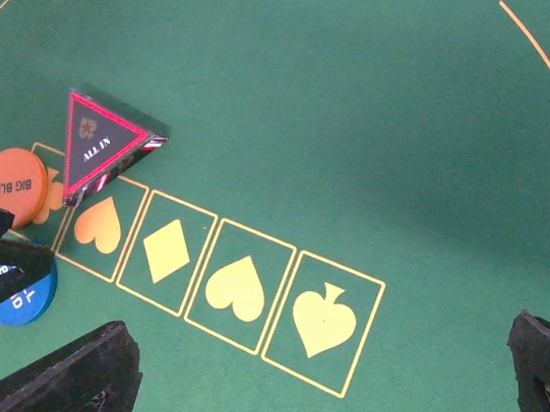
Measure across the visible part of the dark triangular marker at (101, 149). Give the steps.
Physical size ≈ 5.9 cm
Edges: (71, 206), (119, 115)
Size in pixels = √((119 - 71)² + (206 - 115)²) = 103 px
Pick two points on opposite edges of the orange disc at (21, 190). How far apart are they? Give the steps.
Physical size ≈ 4.7 cm
Edges: (21, 149), (21, 226)
Size in pixels = 226 - 149 = 77 px
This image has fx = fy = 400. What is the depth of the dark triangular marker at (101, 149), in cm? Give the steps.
Distance = focal length · physical size / size in pixels = 400 · 5.9 / 103 = 22.9 cm
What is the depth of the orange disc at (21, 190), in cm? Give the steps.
Distance = focal length · physical size / size in pixels = 400 · 4.7 / 77 = 24.4 cm
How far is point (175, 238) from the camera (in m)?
0.208
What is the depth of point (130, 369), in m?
0.092
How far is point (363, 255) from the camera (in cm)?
18.5
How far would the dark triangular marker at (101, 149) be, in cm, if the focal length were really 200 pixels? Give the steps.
Distance = focal length · physical size / size in pixels = 200 · 5.9 / 103 = 11.5 cm
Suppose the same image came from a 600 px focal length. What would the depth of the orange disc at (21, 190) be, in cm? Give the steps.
Distance = focal length · physical size / size in pixels = 600 · 4.7 / 77 = 36.6 cm
